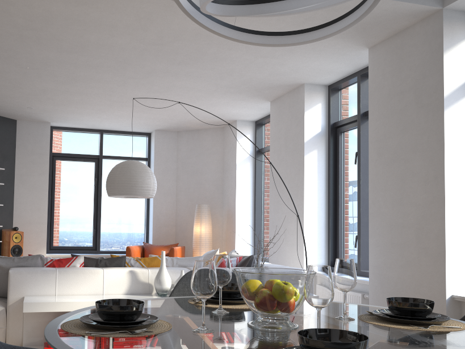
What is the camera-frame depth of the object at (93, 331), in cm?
164.1
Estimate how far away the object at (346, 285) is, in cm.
185.5
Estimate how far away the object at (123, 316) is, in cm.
164.5
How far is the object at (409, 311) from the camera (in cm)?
183.5
